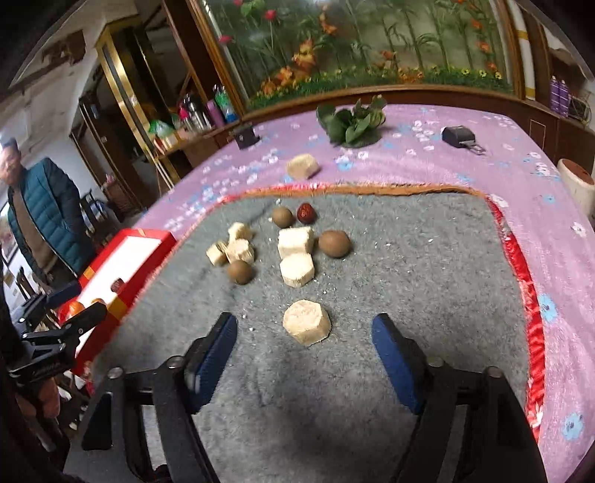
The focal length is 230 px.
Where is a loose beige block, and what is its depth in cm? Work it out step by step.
Location: (303, 166)
Edges: (288, 175), (316, 159)
Apparent span = sqrt((316 - 288)^2 + (175 - 159)^2) = 32 px
True span: about 4.7 cm
Depth = focal length * true span / apparent span = 230 * 4.7 / 32 = 33.8 cm
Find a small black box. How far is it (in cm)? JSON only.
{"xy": [245, 137], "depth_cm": 55.8}
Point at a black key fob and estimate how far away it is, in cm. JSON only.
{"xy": [459, 135], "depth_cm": 26.7}
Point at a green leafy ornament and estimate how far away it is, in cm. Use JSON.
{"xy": [351, 123], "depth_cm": 36.7}
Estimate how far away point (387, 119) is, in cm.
44.0
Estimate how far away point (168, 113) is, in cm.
170.1
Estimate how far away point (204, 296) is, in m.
0.213
